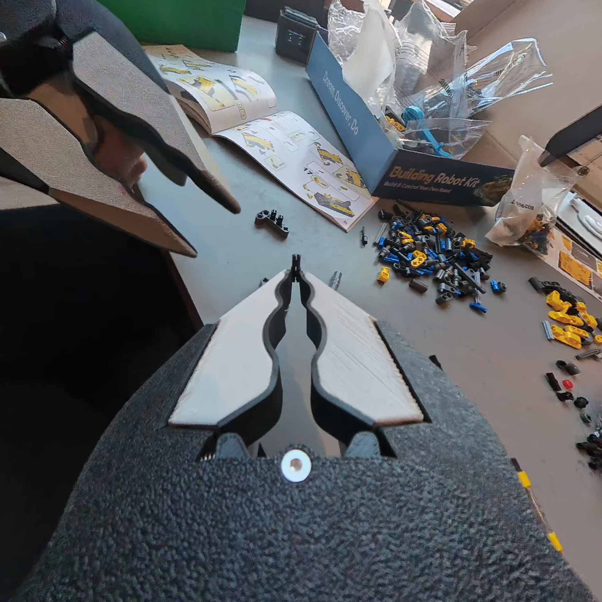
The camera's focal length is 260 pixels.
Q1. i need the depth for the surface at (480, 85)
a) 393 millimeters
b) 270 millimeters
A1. a)

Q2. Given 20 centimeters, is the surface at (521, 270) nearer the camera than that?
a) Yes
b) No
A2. b)

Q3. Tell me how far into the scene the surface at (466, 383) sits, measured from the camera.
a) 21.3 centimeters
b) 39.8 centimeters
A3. a)

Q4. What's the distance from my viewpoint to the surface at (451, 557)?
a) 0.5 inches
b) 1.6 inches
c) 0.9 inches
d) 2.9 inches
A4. b)

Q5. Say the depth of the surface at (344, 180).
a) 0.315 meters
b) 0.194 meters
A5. a)

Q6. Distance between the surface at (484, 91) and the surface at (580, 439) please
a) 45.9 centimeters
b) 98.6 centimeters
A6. a)

